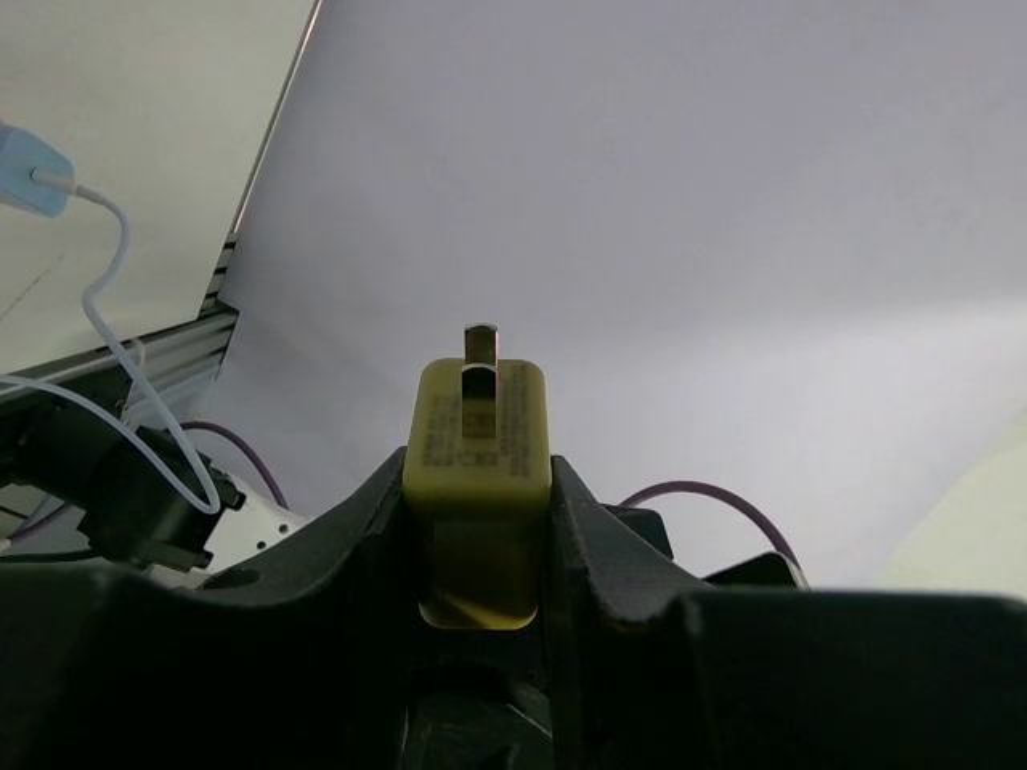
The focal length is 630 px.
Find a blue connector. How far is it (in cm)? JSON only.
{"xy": [32, 169], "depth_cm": 25.3}
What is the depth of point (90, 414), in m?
0.456
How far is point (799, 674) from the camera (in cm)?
3.0
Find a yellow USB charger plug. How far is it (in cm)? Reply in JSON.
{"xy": [478, 466], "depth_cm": 11.4}
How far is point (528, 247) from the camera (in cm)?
68.1
